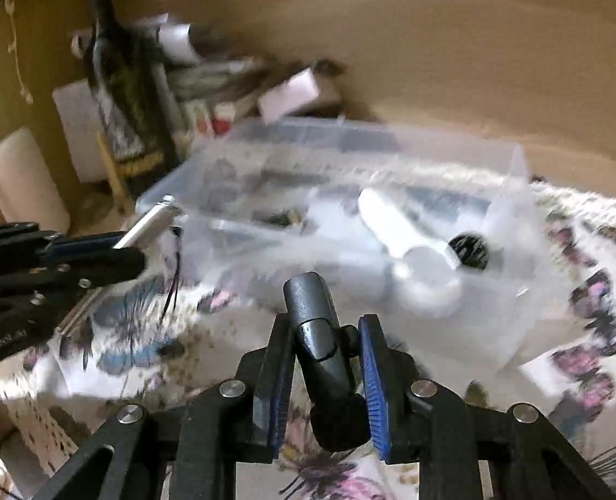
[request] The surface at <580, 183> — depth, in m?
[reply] Its depth is about 0.309 m.
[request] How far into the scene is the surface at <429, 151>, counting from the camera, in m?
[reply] 0.273 m, roughly.
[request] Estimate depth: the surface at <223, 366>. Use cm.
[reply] Maybe 19.9 cm.
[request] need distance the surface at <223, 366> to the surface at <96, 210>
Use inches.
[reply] About 13.1 in, straight-line.
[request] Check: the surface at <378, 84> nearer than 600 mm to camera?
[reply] Yes
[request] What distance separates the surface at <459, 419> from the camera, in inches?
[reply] About 2.4 in.
